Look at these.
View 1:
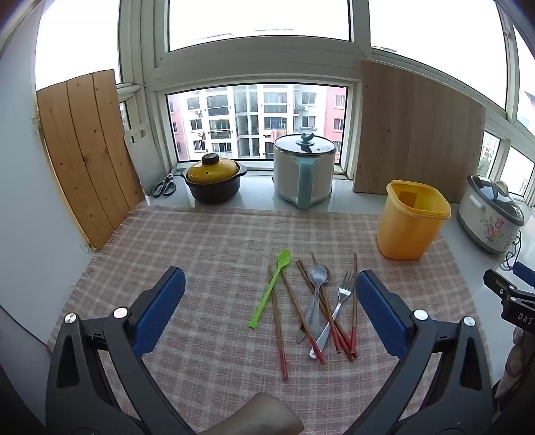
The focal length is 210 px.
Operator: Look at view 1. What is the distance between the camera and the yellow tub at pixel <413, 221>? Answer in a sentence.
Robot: Looking through the camera, the yellow tub at pixel <413, 221> is about 12 inches away.
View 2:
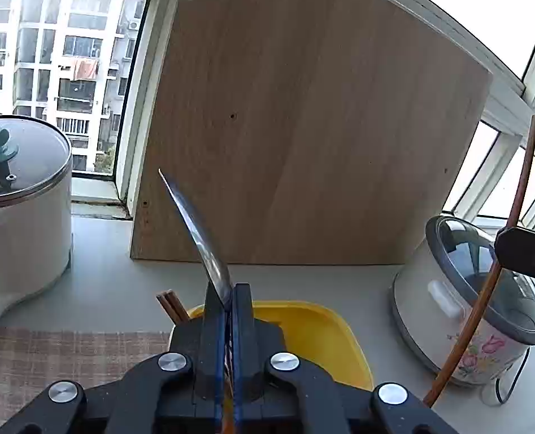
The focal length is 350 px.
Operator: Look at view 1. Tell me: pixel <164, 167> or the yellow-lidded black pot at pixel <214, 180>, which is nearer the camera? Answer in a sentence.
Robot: Of pixel <164, 167> and the yellow-lidded black pot at pixel <214, 180>, the camera is closer to the yellow-lidded black pot at pixel <214, 180>.
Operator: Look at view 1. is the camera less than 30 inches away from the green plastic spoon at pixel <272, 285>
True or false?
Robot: true
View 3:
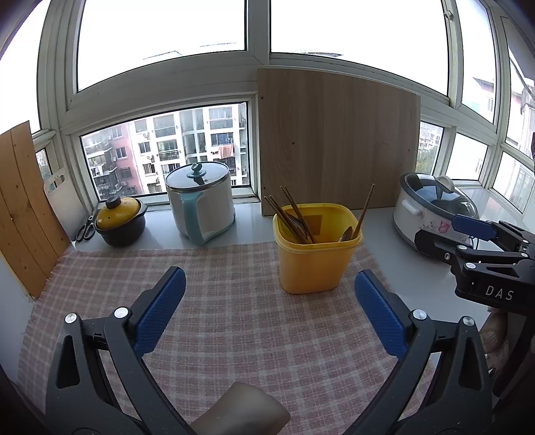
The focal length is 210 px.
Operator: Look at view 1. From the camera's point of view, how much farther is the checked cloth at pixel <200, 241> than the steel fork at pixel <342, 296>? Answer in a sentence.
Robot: The checked cloth at pixel <200, 241> sits deeper in the scene than the steel fork at pixel <342, 296>, by 5 inches.
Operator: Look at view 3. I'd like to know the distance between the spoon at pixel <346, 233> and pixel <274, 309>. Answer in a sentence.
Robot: From the spoon at pixel <346, 233> to pixel <274, 309> it is 7 inches.
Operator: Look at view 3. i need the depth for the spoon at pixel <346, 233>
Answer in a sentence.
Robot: The distance from the camera to the spoon at pixel <346, 233> is 14 inches.
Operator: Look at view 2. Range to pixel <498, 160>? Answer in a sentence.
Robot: From where the picture was taken, pixel <498, 160> is about 32 inches away.
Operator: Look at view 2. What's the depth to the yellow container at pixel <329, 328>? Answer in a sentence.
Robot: Seen from the camera, the yellow container at pixel <329, 328> lies at a depth of 11 inches.
